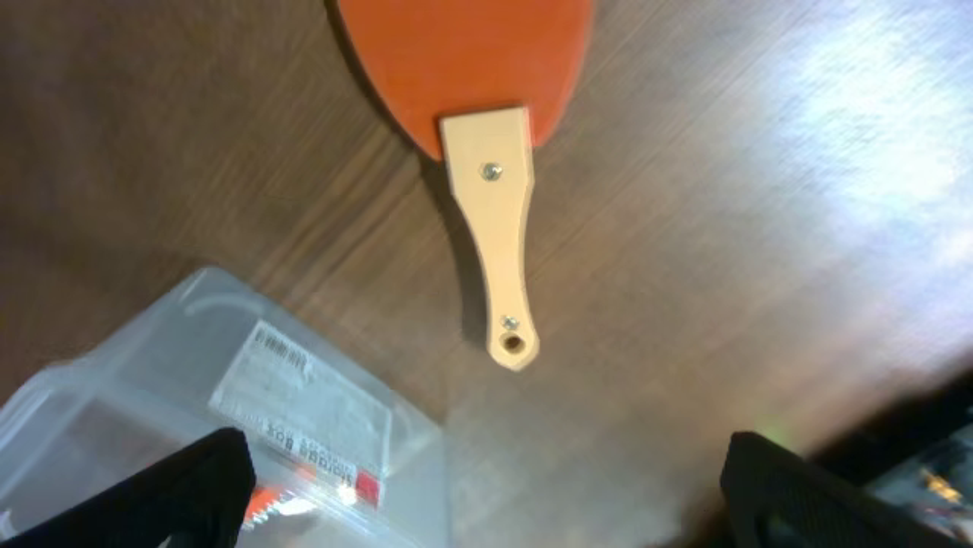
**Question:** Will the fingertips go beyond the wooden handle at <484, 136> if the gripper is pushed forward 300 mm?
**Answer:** Yep.

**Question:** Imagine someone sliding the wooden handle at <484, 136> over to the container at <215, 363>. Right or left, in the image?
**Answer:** left

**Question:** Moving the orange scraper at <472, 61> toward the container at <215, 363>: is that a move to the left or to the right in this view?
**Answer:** left

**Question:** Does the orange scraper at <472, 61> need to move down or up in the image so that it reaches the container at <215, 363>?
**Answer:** down

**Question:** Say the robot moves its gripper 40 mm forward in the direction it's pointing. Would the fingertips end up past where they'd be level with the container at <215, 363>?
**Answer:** Nope.

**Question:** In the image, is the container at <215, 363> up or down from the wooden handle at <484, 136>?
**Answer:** down

